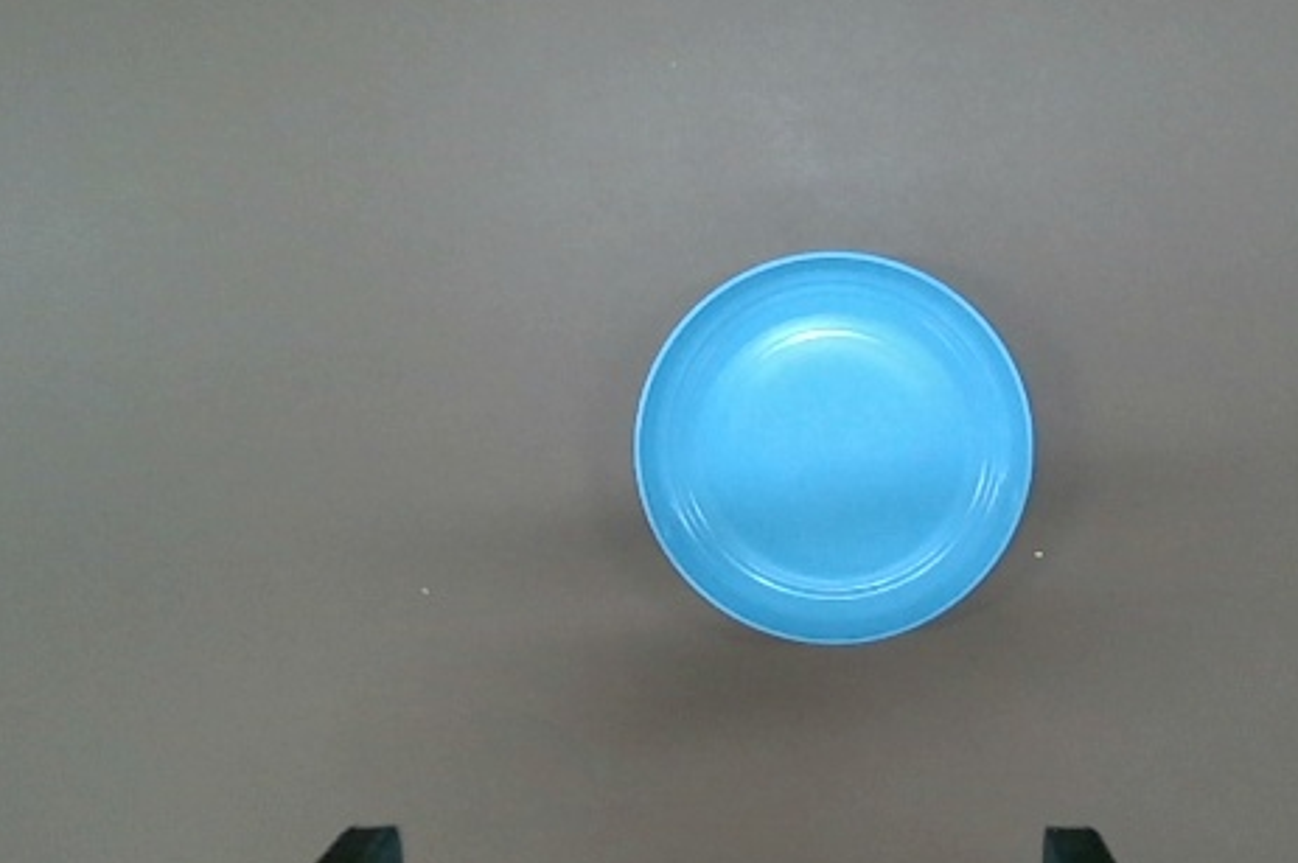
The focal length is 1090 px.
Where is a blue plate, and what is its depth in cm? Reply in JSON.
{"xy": [831, 421], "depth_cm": 55.9}
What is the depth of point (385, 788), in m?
0.60
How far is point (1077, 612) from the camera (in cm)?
57.6
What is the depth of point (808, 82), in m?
0.54
